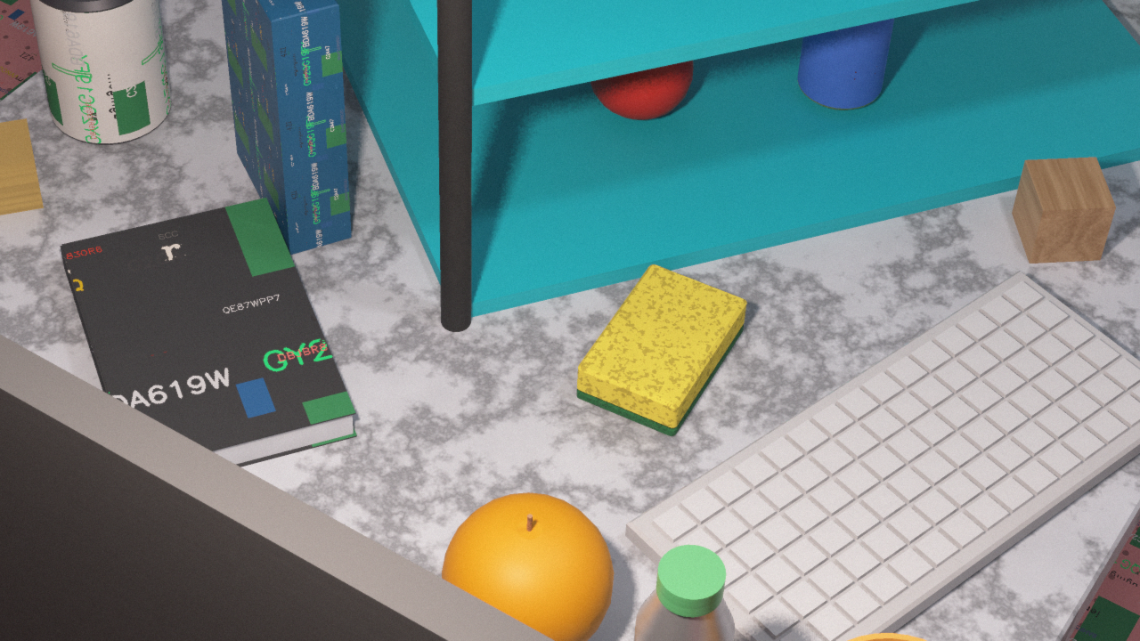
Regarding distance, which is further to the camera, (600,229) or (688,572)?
(600,229)

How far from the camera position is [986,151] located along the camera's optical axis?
133.8 centimetres

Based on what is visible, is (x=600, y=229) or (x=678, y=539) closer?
(x=678, y=539)

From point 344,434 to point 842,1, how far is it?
14.01 inches

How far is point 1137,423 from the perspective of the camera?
3.891 ft

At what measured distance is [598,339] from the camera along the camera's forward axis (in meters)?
1.200

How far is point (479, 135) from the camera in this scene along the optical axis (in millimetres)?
1332

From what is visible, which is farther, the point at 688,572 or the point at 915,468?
the point at 915,468

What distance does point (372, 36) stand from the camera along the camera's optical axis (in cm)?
139.4

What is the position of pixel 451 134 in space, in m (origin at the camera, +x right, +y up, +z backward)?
(-0.061, 0.096, -1.127)

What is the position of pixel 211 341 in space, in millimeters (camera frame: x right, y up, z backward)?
(-196, -11, -1196)

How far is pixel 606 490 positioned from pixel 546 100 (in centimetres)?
30.4

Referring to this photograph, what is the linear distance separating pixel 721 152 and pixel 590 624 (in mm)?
383

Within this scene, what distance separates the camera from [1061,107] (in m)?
1.370

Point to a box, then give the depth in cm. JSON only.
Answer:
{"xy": [291, 113], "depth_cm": 119.6}

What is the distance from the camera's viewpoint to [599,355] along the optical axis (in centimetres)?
119.1

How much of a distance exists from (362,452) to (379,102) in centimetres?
27.2

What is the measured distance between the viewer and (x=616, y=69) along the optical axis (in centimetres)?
114.6

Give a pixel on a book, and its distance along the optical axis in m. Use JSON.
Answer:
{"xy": [211, 333], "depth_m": 1.200}
